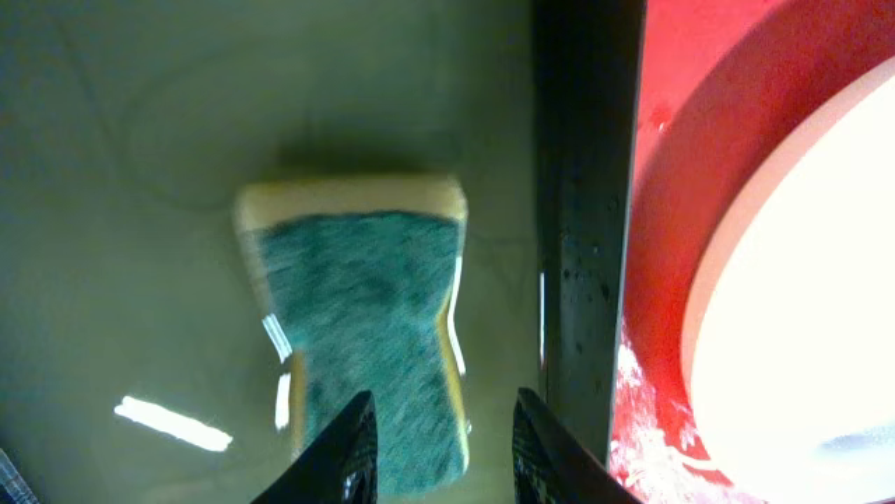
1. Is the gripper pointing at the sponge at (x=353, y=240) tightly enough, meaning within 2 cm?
nope
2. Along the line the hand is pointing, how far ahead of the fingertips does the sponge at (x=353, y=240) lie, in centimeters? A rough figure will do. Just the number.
3
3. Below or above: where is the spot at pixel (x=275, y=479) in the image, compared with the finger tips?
below
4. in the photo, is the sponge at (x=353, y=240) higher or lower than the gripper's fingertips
higher
